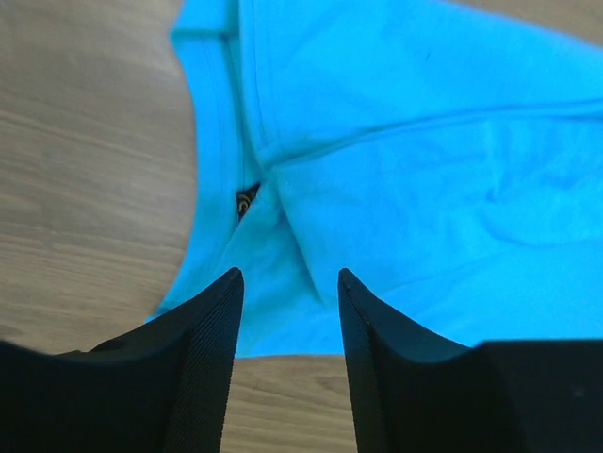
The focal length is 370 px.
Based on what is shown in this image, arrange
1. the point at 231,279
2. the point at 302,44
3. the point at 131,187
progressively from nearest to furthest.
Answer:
the point at 231,279, the point at 302,44, the point at 131,187

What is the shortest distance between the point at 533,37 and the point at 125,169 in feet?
0.66

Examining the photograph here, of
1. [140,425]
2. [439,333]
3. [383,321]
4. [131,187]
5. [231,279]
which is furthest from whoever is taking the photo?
[439,333]

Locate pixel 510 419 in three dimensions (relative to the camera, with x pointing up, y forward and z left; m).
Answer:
(-0.017, 0.032, -0.018)

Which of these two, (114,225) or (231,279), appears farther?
(114,225)

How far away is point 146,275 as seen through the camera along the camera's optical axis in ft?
0.65

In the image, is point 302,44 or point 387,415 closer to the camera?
point 387,415

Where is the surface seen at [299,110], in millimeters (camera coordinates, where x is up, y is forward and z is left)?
(54, 166, 2)

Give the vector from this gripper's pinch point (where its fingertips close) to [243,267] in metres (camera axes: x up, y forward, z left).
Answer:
(0.000, 0.045, 0.025)

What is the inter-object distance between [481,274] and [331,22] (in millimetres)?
156

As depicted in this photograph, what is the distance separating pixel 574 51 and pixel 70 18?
0.742 ft

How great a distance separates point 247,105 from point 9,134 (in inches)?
4.51

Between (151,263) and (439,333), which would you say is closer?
(151,263)

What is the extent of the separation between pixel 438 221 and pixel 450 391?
0.16m

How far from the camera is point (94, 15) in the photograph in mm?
160

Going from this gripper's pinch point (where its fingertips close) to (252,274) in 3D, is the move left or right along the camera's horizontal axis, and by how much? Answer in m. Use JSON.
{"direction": "left", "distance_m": 0.021}

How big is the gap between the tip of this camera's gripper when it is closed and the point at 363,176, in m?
0.07

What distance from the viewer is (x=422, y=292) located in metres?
0.21

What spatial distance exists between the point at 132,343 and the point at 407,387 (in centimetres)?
5.5

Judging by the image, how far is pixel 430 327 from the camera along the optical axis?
22.1cm

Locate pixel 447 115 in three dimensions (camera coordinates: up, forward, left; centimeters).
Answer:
(5.5, 17.5, -6.8)

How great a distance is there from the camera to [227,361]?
0.398 feet

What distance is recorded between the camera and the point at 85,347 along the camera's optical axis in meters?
0.21

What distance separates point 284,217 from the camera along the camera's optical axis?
0.19 metres

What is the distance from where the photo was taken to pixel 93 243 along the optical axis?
191 millimetres

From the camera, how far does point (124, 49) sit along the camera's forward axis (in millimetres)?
165

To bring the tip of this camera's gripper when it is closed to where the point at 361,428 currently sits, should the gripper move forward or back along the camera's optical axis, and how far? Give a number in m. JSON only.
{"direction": "back", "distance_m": 0.054}
